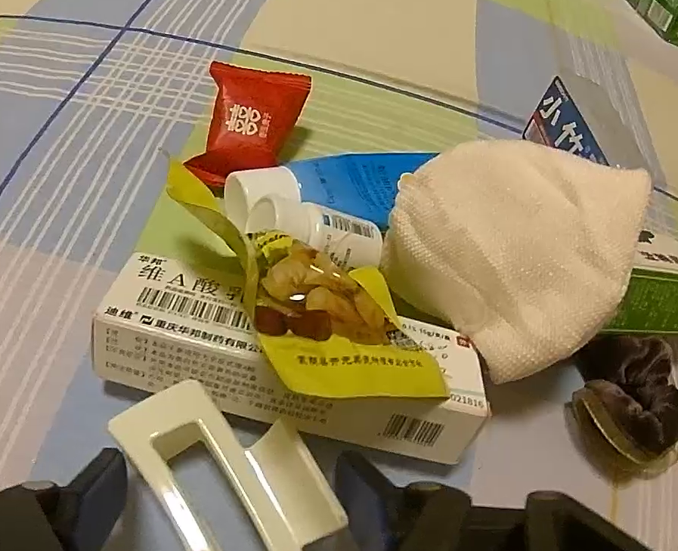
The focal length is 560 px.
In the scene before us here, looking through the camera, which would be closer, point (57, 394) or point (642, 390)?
point (57, 394)

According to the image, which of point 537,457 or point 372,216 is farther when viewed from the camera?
point 372,216

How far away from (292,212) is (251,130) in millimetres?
56

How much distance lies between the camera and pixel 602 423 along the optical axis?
0.627 feet

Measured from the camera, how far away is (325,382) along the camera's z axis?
132mm

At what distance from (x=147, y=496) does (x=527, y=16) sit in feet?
1.478

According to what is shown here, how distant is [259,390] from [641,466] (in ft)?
0.551

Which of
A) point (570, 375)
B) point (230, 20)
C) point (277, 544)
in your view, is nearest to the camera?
point (277, 544)

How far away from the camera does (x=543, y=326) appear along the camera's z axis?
0.174 metres

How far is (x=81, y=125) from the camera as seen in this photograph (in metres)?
0.250

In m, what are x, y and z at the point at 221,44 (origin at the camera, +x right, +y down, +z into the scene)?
(-0.064, -0.137, 0.308)

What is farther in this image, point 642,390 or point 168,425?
point 642,390

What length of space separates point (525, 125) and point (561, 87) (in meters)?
0.052

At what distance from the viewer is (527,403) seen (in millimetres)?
214

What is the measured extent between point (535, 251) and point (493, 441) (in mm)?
74

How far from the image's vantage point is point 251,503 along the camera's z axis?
139mm

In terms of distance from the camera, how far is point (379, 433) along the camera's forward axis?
172 millimetres

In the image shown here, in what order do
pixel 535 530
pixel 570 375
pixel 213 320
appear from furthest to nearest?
pixel 570 375, pixel 213 320, pixel 535 530

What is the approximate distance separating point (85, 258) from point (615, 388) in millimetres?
215

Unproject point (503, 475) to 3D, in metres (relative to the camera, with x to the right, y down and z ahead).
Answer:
(0.064, 0.072, 0.195)

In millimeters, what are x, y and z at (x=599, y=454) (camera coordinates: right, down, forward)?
(111, 70, 209)

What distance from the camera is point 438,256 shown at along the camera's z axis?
0.608ft

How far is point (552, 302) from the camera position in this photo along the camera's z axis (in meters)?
0.174
